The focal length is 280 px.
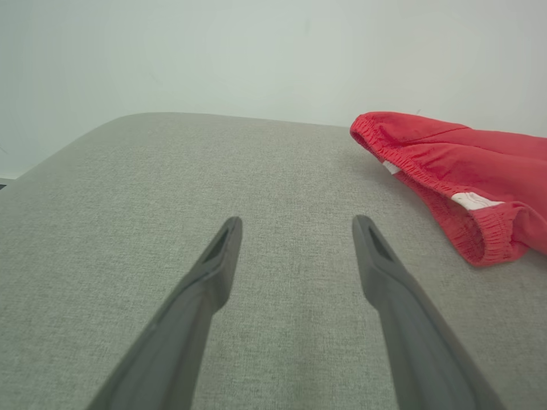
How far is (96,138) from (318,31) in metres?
0.447

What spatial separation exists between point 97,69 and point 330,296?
2.294ft

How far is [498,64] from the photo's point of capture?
540 millimetres

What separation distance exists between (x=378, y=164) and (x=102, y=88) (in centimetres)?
63.3

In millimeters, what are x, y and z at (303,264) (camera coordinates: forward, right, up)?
(211, 24, -46)

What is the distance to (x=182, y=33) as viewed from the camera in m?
0.573

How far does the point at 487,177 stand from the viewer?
9.33 inches

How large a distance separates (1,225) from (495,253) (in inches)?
16.28

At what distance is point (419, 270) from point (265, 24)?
0.550 meters

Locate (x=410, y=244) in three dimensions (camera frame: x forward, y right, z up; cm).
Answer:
(22.5, 11.8, -3.3)

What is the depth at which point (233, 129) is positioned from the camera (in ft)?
1.369

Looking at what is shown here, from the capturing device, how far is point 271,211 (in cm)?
25.5

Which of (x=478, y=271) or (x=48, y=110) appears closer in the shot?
(x=478, y=271)

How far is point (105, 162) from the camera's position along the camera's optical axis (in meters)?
0.333

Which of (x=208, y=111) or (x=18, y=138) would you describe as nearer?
(x=208, y=111)

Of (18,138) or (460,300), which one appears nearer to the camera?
(460,300)

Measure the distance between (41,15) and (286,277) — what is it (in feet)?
2.438

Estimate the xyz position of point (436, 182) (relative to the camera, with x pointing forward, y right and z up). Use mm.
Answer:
(241, 150, 21)

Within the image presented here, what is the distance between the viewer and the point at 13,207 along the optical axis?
10.62 inches

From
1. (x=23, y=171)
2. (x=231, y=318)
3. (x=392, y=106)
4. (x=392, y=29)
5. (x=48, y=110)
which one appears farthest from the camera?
(x=23, y=171)

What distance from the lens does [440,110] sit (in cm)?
60.3

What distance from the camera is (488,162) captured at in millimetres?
236

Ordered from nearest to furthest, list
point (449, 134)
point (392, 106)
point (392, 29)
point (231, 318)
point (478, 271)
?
1. point (231, 318)
2. point (478, 271)
3. point (449, 134)
4. point (392, 29)
5. point (392, 106)
